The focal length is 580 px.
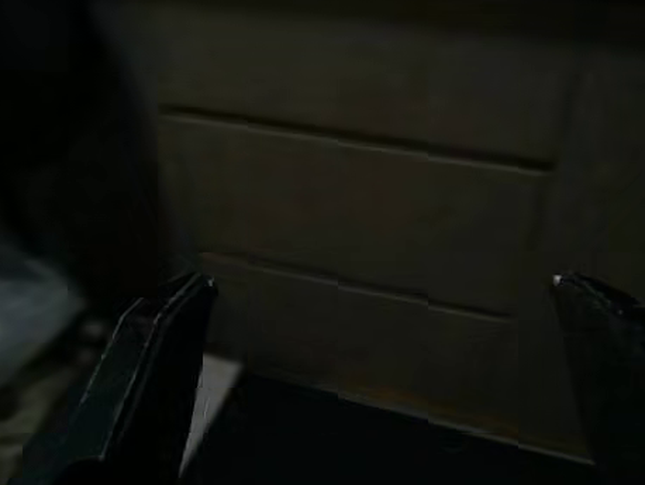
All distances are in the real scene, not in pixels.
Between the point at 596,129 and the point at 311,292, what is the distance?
46.8 centimetres

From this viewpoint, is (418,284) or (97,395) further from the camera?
(418,284)

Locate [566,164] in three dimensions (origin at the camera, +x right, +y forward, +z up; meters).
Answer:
(0.267, 0.610, 0.086)

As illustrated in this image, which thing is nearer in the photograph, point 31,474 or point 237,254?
point 31,474

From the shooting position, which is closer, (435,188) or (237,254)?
(435,188)

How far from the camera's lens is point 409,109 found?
62.5 centimetres

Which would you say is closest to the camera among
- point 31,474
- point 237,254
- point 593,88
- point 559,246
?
point 31,474

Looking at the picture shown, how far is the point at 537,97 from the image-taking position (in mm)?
572

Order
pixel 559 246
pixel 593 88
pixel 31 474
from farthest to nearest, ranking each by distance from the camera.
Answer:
pixel 559 246
pixel 593 88
pixel 31 474

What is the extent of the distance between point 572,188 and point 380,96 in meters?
0.238

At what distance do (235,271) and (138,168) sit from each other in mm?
213

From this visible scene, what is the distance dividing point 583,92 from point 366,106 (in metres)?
0.227

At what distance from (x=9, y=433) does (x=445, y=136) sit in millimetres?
635

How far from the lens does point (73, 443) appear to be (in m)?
0.067

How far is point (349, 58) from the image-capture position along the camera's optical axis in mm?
607

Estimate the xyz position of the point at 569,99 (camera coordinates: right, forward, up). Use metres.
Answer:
(0.251, 0.563, 0.145)

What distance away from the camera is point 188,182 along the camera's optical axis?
815mm

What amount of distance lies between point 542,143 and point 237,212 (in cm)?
42.3

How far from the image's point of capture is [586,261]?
684mm

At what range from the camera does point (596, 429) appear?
90 millimetres

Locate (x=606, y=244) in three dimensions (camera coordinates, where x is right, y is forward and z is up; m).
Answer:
(0.336, 0.661, -0.002)

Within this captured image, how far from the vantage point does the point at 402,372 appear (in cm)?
94.0

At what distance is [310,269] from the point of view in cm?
84.6
